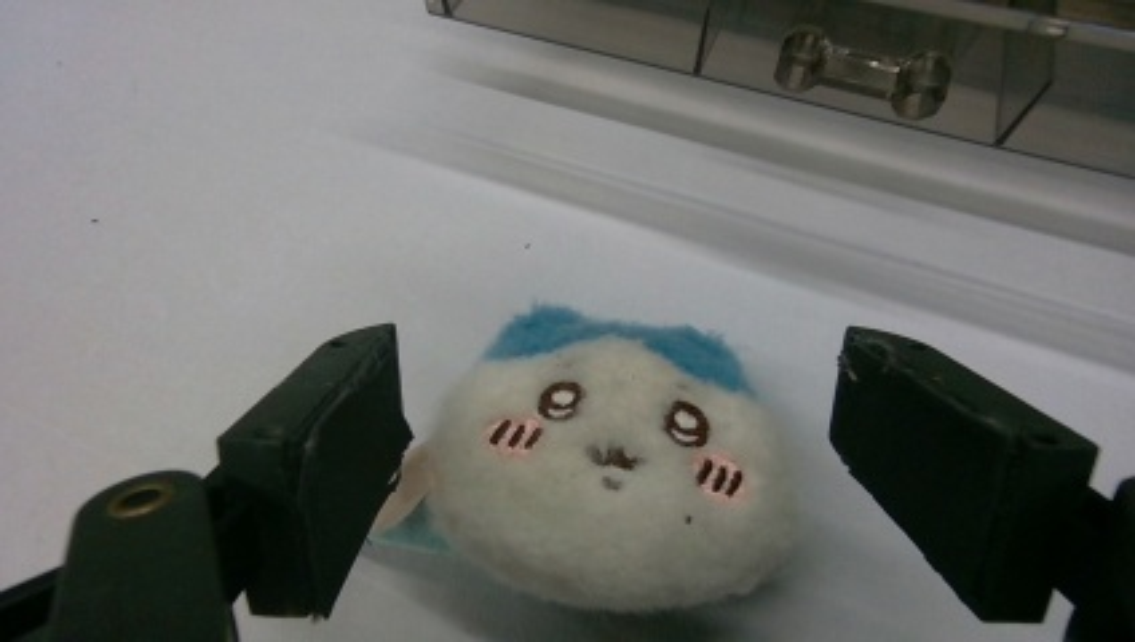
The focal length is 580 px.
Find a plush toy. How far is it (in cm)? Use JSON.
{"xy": [598, 469], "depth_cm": 9.0}
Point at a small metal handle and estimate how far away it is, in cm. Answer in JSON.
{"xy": [908, 81], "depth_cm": 12.4}
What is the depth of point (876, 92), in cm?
12.8
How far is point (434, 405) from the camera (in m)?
0.133
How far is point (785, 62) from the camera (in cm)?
13.1
